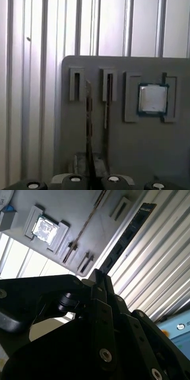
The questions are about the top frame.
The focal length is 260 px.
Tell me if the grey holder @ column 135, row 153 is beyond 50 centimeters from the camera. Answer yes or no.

no

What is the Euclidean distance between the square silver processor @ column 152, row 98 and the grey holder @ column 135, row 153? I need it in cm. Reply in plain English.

A string stretched from the square silver processor @ column 152, row 98 to the grey holder @ column 135, row 153 would measure 7.0 centimeters.

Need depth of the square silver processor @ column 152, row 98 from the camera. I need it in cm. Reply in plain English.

From the look of it, the square silver processor @ column 152, row 98 is 30.3 centimeters from the camera.

